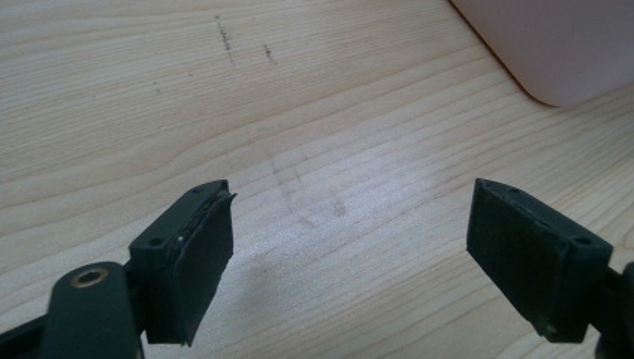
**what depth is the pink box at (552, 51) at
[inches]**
It's roughly 6.4 inches from the lens.

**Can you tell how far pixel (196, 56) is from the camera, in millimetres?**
Somewhere near 180 millimetres.

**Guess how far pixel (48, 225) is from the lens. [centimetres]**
The depth is 13.7 centimetres.

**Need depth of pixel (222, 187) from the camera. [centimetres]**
Close to 9.2 centimetres.

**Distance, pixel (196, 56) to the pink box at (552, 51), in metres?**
0.186 metres

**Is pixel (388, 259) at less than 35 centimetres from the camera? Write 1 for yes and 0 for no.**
1

